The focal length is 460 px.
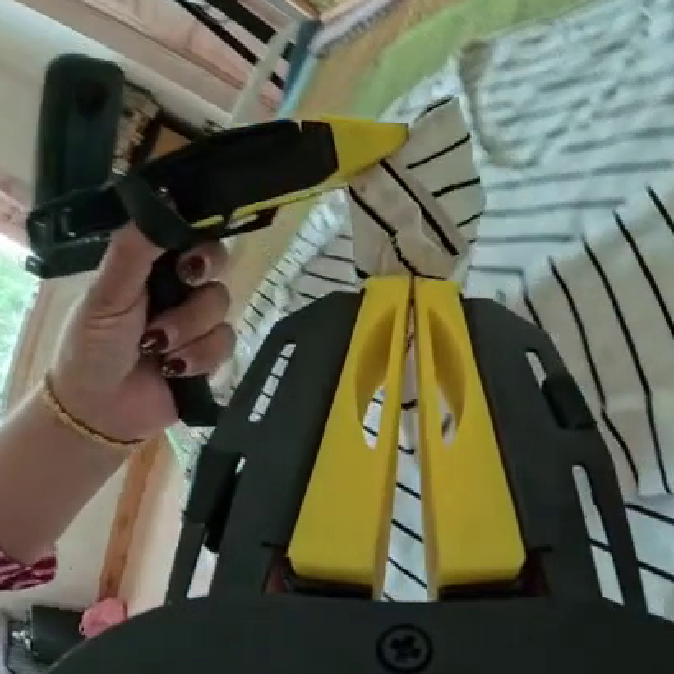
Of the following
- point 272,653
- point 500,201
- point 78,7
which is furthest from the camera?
point 78,7

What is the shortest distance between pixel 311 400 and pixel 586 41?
0.328 m

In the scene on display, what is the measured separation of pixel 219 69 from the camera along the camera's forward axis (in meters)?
1.515

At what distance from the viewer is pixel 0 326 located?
2381 millimetres

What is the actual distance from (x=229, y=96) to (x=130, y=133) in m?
0.450

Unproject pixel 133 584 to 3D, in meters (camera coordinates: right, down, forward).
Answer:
(-1.303, 1.549, 2.562)

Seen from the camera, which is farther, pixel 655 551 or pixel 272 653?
pixel 655 551

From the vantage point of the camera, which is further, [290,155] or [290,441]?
[290,155]

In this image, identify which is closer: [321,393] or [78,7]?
[321,393]

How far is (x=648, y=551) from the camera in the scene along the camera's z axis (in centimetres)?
15.1

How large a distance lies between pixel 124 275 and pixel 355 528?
139 millimetres

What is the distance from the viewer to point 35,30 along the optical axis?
142.8cm

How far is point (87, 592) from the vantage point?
8.987 ft

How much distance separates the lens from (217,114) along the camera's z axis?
1750 mm

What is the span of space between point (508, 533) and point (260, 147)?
0.135 metres

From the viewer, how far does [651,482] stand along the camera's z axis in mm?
159

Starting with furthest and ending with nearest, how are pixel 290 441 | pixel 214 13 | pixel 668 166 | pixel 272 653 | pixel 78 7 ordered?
pixel 78 7 → pixel 214 13 → pixel 668 166 → pixel 290 441 → pixel 272 653

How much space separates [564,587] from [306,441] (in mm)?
47

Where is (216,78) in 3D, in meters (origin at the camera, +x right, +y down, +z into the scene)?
(-0.508, -0.996, 1.608)

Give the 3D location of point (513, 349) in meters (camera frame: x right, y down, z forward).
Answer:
(0.036, 0.003, 0.089)

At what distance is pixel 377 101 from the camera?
514 mm

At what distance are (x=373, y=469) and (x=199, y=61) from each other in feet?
6.087

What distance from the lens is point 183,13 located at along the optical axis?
112.6 centimetres
